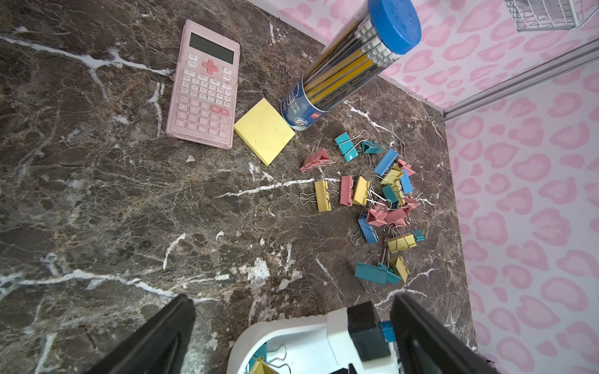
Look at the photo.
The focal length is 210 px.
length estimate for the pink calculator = 16.3 centimetres.
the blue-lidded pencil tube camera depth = 25.2 centimetres.
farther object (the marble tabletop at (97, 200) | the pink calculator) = The pink calculator.
